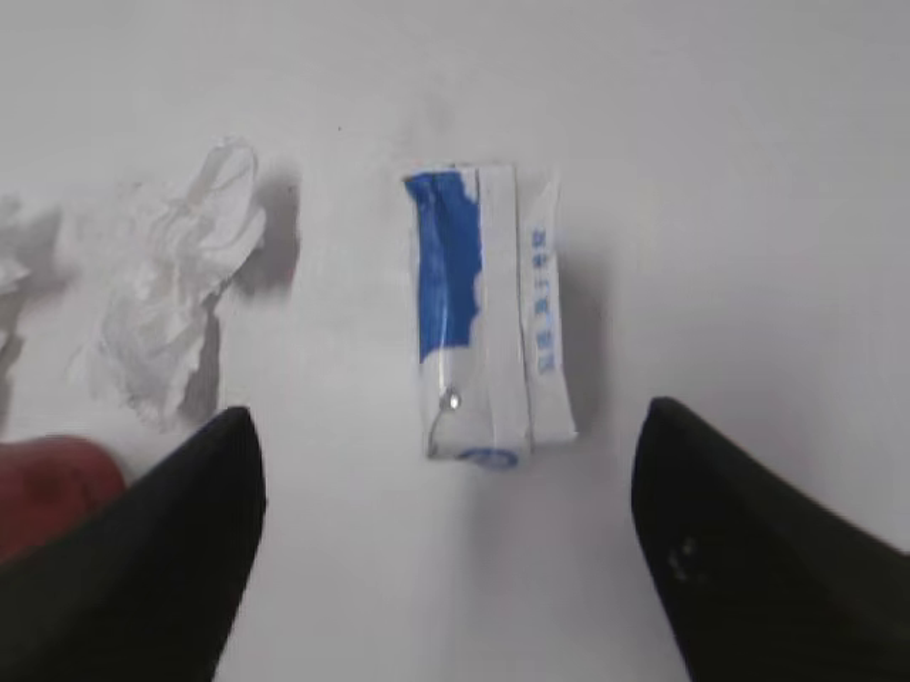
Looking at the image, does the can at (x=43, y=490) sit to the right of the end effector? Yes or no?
No
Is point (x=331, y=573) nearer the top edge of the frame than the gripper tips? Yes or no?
No
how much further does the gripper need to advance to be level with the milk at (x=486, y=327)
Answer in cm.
3.7
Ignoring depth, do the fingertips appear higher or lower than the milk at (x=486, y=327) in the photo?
Lower
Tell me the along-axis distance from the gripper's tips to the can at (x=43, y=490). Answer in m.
0.073
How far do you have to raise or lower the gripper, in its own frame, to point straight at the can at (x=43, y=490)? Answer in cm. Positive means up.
-6.1
